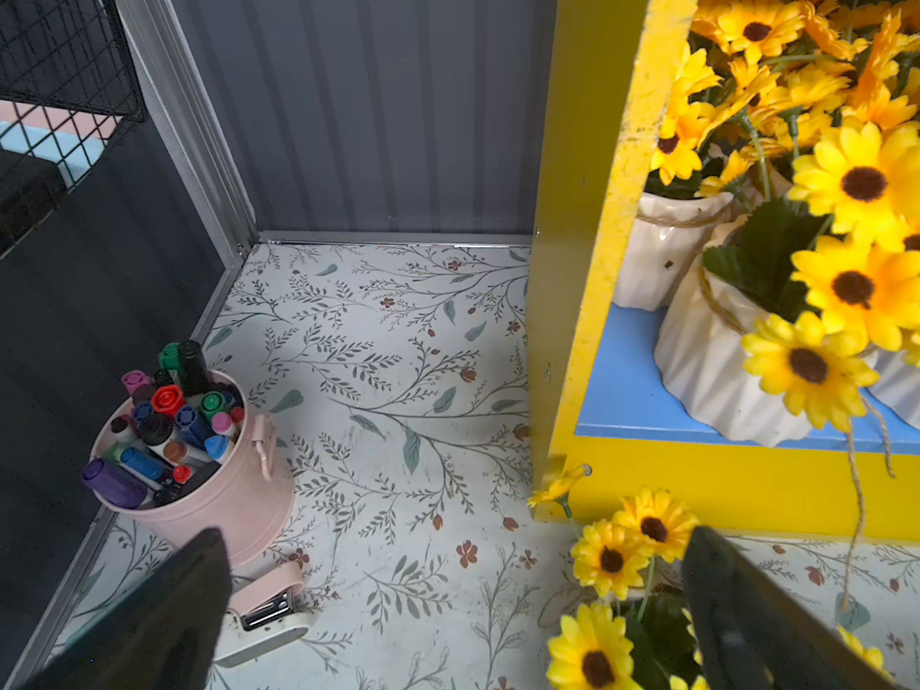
If the end effector should aim straight at the sunflower at [809, 366], what in-plane move is needed?
11.1cm right, 0.2cm up
Compute the lateral displacement of the white ribbed pot at [699, 346] from the center of the fingertips.
12.5cm right
For the next grasp on the blue board at [630, 409], shift left or shift right?
right
Advance the TCP 9cm along its approach direction: would it remain short of the blue board at [630, 409]? Answer yes or no.
yes
